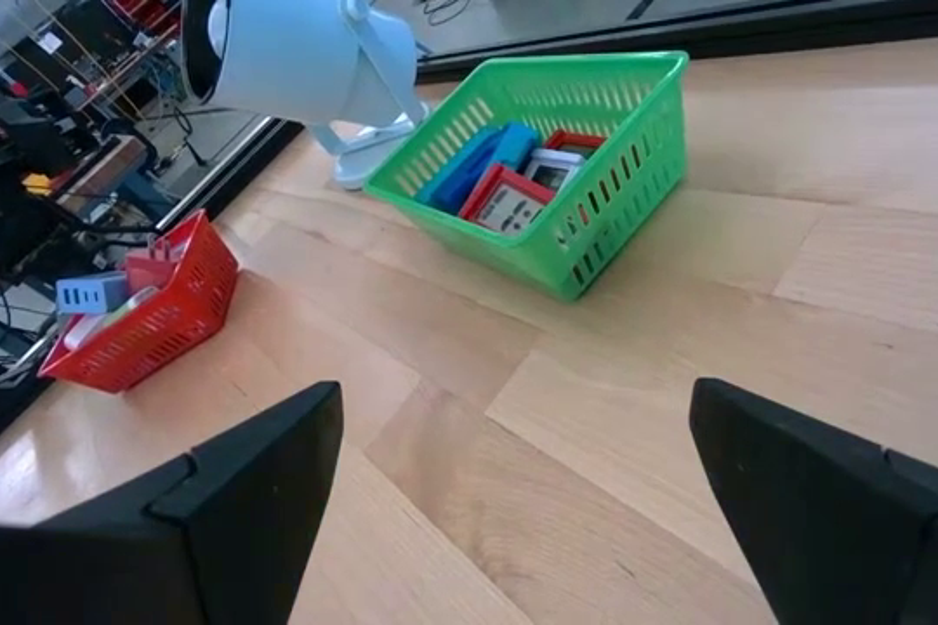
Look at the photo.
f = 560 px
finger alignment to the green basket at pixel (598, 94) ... Right by 54 mm, then up by 57 mm.
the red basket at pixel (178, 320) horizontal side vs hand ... Left.
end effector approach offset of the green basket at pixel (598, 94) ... 207 mm.
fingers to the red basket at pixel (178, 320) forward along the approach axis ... 297 mm.
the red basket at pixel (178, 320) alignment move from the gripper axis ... Left by 232 mm, then down by 101 mm.
